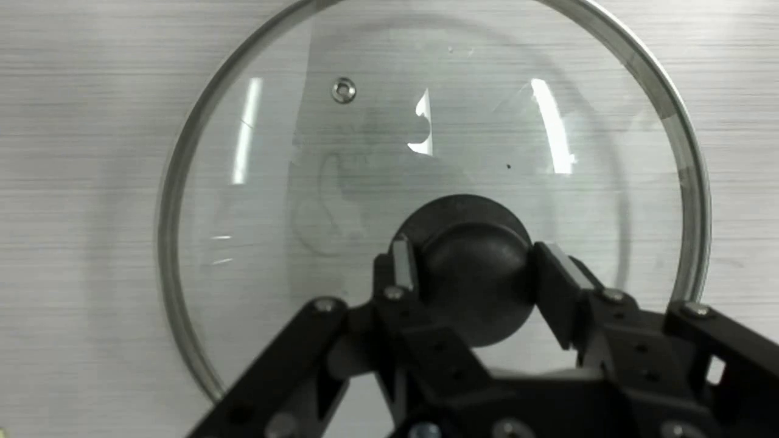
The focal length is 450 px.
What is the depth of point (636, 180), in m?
0.263
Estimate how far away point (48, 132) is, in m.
0.250
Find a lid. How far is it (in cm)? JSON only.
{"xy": [387, 104], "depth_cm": 25.1}
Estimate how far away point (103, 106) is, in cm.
24.8
